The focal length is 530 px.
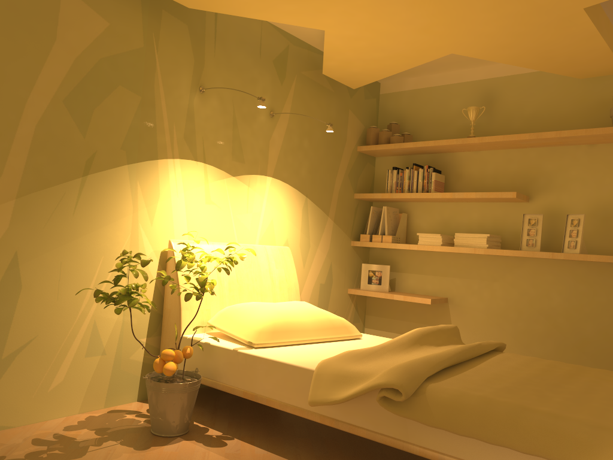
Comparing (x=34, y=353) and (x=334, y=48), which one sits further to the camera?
(x=334, y=48)

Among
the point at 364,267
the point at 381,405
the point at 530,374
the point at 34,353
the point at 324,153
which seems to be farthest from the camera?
the point at 364,267

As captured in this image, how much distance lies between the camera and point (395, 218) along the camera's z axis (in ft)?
14.5

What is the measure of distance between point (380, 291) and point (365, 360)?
6.88 ft

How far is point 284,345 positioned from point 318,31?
7.22 ft

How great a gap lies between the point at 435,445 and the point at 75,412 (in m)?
1.76

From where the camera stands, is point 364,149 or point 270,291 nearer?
point 270,291

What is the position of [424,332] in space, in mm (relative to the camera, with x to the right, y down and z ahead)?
(617, 536, 2787)

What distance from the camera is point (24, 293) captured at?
7.91 feet

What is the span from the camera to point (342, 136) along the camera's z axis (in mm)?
4300

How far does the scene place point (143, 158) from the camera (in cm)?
287

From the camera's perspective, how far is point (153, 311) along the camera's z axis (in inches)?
116

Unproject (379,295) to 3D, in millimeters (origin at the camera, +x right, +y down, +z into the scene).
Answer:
(583, 525, 4252)

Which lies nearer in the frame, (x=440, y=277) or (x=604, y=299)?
(x=604, y=299)

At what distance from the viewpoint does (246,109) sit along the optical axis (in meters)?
3.46

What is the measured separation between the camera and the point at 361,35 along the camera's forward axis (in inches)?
122

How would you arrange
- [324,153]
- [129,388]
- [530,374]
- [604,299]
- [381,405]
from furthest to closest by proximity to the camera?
1. [324,153]
2. [604,299]
3. [129,388]
4. [530,374]
5. [381,405]

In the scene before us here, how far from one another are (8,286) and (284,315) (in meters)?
1.32

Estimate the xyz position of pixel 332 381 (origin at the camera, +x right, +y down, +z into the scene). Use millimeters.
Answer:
(104, 606, 2130)

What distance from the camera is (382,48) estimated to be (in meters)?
3.27

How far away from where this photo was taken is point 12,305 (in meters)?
2.37

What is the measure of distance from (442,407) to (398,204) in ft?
9.28

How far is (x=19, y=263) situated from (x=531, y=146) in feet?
11.0
